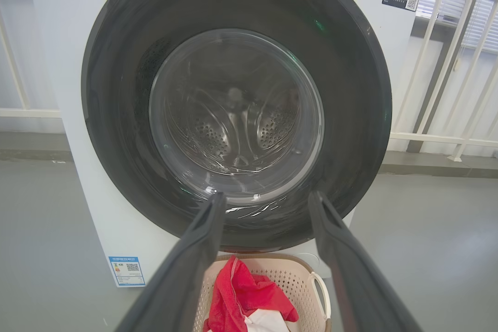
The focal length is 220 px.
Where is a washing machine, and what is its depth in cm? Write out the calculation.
Position in the image: (224, 93)
Endpoints: (69, 143), (387, 143)
Apparent size = 387 - 69 = 318 px
Actual size ≈ 57.0 cm
Distance = focal length × actual size / apparent size = 220 × 57.0 / 318 = 39.4 cm
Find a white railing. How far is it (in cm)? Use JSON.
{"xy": [466, 139], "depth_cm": 147.7}
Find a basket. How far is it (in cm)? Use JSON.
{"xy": [288, 271], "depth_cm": 58.3}
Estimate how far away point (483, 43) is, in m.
1.247
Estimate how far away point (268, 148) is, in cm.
48.8
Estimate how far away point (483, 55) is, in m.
1.285
